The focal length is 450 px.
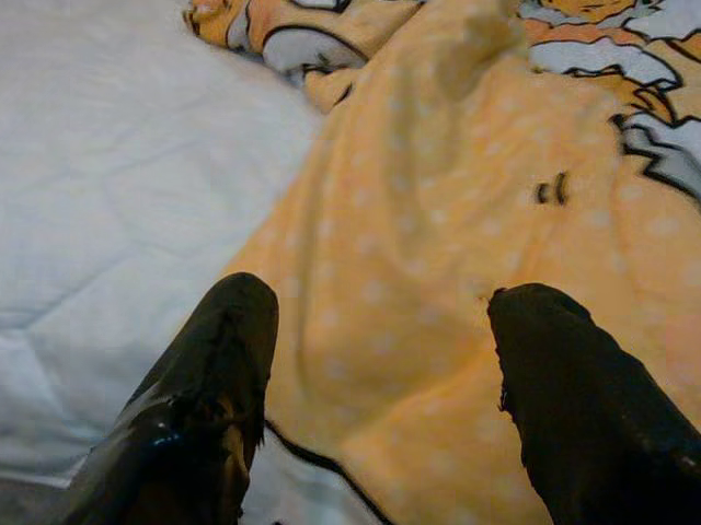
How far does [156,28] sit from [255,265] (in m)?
0.487

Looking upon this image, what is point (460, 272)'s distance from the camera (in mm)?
232

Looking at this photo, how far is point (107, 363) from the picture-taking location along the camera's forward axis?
0.861 ft

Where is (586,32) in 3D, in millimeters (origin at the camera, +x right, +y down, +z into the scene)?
(246, -237, 462)

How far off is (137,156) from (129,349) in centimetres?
18.1

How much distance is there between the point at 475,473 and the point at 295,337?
0.359 ft

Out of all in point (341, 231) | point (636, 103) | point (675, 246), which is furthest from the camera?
point (636, 103)

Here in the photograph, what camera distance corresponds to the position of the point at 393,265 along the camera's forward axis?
0.244 m

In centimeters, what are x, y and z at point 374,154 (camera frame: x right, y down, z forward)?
(1.4, -6.3, 27.0)

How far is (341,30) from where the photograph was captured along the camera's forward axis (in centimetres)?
38.4

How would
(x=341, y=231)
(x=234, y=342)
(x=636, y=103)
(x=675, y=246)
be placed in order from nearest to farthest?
(x=234, y=342)
(x=675, y=246)
(x=341, y=231)
(x=636, y=103)

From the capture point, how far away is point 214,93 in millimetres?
439

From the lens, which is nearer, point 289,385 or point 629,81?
point 289,385

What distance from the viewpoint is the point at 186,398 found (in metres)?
0.061

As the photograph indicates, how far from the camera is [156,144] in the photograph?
0.379m

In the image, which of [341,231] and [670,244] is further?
[341,231]

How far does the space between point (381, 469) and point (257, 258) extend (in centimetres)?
13.4

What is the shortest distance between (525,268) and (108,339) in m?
0.239

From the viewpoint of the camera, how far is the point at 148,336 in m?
0.260

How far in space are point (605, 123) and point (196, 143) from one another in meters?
0.302

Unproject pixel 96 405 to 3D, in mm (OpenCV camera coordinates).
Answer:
(-153, 88, 267)

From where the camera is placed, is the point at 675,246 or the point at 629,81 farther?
the point at 629,81

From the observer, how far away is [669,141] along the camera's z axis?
249 millimetres
